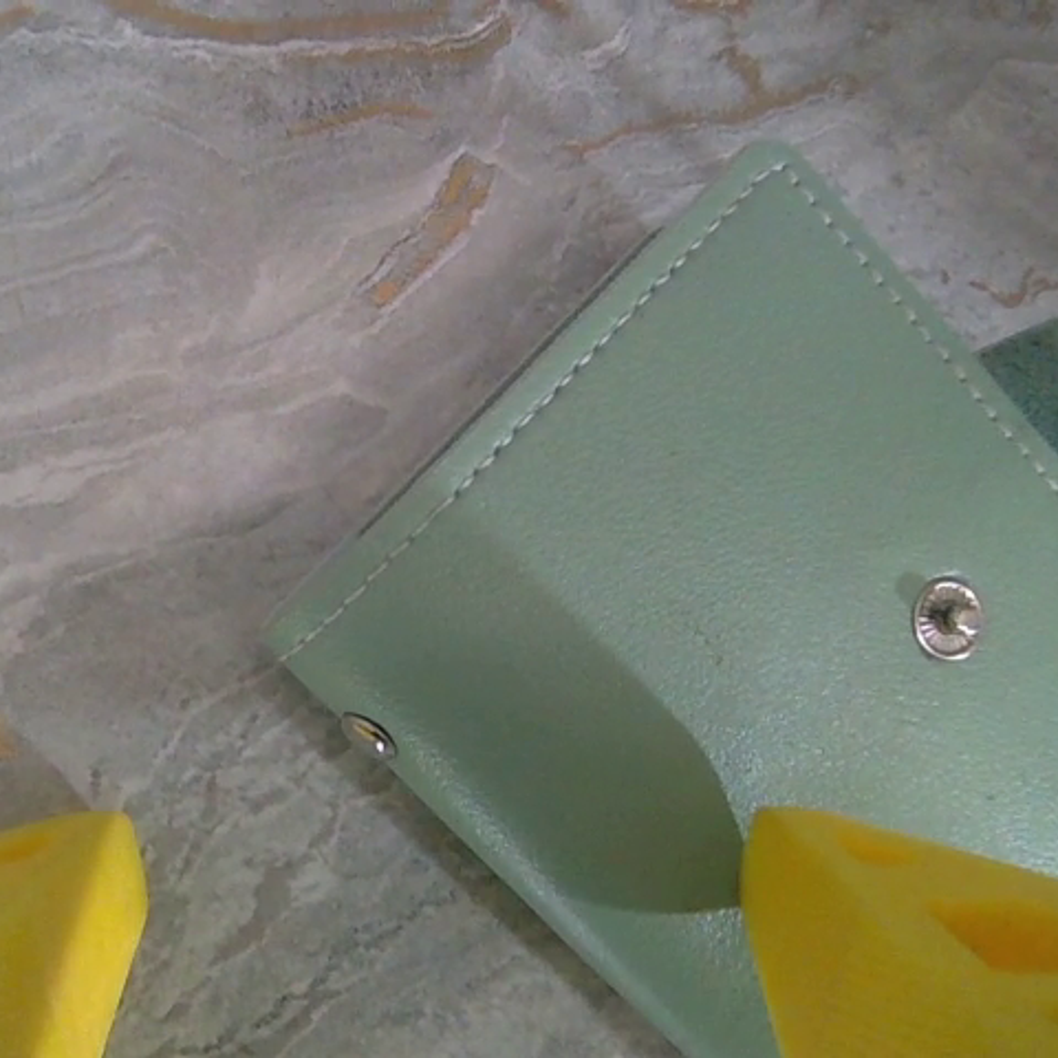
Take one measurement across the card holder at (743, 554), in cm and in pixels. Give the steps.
Actual size: about 8.0 cm
Edges: (528, 902), (1030, 429)
Apparent size = sqrt((1030 - 528)^2 + (902 - 429)^2) = 690 px
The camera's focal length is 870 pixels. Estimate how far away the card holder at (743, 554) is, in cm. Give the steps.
Distance from the camera = focal length * actual size / apparent size = 870 * 8.0 / 690 = 10.1 cm
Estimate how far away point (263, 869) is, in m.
0.098
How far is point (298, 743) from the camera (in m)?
0.099
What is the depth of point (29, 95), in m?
0.098
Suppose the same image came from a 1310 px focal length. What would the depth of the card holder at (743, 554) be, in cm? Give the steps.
Distance from the camera = focal length * actual size / apparent size = 1310 * 8.0 / 690 = 15.2 cm
